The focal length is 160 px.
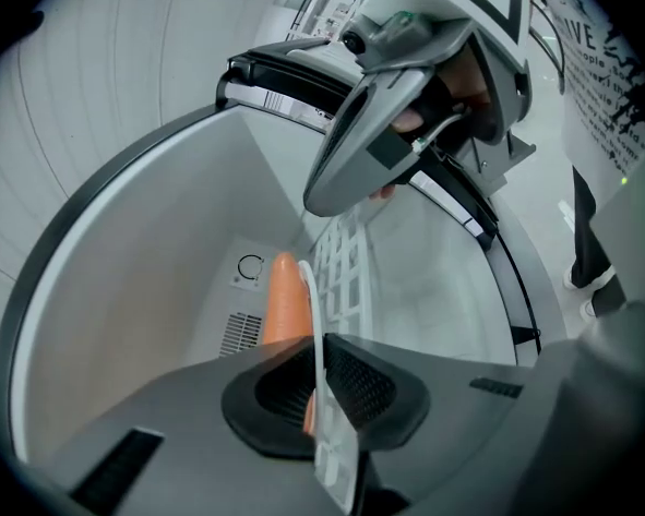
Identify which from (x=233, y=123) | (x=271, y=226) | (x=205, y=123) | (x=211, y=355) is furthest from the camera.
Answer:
(x=271, y=226)

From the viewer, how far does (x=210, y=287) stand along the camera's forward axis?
0.689ft

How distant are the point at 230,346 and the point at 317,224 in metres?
0.214

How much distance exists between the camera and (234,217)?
225 mm

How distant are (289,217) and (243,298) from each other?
0.139 m

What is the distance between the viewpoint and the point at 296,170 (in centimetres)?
17.3

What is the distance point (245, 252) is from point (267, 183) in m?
0.128

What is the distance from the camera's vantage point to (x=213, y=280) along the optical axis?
0.216m

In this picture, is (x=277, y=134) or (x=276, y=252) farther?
(x=276, y=252)

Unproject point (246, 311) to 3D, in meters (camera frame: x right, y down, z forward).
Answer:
(-0.111, 0.079, 0.221)

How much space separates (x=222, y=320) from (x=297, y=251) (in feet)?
0.552

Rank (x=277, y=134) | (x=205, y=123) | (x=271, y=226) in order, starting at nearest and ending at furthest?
(x=205, y=123) < (x=277, y=134) < (x=271, y=226)

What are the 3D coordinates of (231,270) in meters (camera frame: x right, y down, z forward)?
(-0.142, 0.019, 0.238)

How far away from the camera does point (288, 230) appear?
0.848ft

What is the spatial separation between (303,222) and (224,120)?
0.164 meters

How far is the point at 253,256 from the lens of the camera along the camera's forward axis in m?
0.265

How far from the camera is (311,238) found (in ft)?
0.893

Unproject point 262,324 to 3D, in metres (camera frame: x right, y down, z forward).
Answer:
(-0.088, 0.099, 0.225)

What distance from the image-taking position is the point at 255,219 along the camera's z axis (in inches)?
9.26

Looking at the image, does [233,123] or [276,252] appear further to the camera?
[276,252]

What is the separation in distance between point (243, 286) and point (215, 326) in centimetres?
7.2

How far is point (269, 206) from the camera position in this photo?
21.7 centimetres

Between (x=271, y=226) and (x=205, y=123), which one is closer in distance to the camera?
(x=205, y=123)
